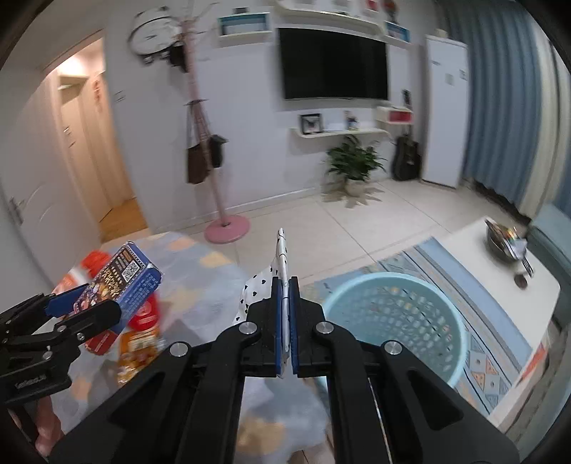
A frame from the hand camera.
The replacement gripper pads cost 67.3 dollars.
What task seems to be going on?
A gripper seems to be moving packaged items between the table and the basket.
Report the depth value at the pink coat stand seen at (225,228). Measure in centimeters. Just the number.
165
The light blue perforated basket seen at (393,314) is how far from the camera, in centimeters? Just the number.
40
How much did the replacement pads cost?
67.3 dollars
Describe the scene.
A black gripper reaches over a table with a patterned cover in a bright room with a tiled floor. Packaged items sit at the left. A wall-mounted screen, shelves and a plant are in the background.
Report the depth value at the surface at (443,90). Measure in centimeters. Just the number.
139
Camera distance of the surface at (203,139), in centimeters? Just the number.
124
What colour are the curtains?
The curtains are blue-grey.
